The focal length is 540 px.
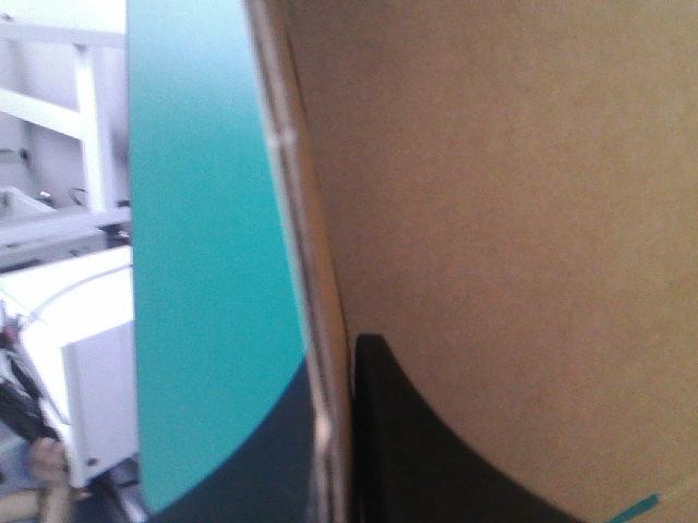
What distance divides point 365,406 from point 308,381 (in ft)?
0.04

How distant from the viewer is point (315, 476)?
2.66 inches

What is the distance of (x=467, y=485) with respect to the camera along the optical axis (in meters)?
0.07

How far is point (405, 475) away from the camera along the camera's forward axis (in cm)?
6.7

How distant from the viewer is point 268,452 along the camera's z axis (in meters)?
0.07

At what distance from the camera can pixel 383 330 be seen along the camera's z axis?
6.42 inches

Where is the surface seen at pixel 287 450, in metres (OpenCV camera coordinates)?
(-0.008, 0.030, 0.074)

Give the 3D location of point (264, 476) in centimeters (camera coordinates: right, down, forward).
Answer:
(-1.0, 3.0, 6.7)

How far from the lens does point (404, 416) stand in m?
0.08

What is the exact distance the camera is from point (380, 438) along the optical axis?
7.7 cm

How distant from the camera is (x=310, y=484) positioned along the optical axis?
0.07 metres

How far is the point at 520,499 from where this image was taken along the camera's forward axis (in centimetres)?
6.2

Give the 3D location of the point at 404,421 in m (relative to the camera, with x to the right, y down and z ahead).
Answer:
(0.009, 0.028, 0.082)
